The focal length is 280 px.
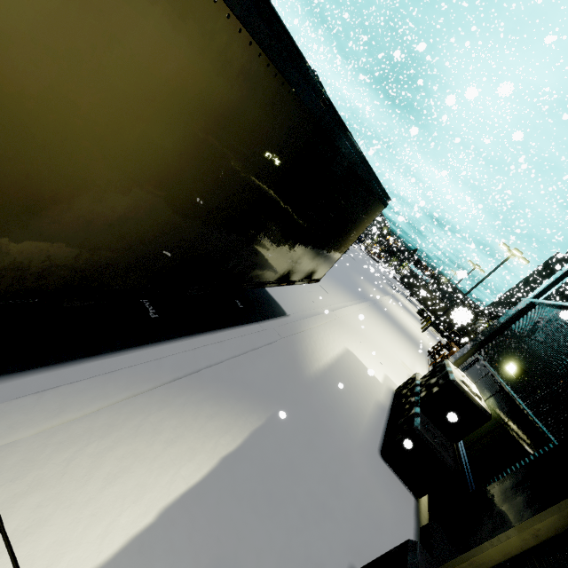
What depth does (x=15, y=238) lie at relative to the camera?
188cm

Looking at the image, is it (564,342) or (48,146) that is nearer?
(48,146)

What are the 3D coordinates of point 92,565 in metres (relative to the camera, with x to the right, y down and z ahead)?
(-1.36, 2.00, 2.02)

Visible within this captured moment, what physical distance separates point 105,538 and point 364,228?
23.0 feet

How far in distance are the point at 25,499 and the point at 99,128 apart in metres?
2.62

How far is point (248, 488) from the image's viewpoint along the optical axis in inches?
127

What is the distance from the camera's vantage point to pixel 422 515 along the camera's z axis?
16.7 ft

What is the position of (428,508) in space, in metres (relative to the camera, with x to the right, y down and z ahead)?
(2.71, 4.22, 5.33)

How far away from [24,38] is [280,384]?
5.01m

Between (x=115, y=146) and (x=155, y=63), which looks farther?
(x=115, y=146)

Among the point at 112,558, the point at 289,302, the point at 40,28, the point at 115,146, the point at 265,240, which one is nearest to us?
the point at 40,28

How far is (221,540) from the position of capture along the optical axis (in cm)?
266

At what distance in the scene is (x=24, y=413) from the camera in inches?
93.6

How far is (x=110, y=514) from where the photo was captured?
2.28 metres

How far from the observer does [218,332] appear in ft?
17.9

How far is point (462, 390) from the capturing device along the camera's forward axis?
589 centimetres

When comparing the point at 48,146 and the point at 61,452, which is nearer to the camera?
the point at 48,146

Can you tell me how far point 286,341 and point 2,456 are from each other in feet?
16.4

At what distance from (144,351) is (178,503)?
195 cm

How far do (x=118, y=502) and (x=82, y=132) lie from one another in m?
2.81

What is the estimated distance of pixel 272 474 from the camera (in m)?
3.60

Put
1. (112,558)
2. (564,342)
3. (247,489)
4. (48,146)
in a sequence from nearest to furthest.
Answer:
(48,146) → (112,558) → (247,489) → (564,342)

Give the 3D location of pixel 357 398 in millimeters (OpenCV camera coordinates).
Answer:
(1774, 2764, 6883)
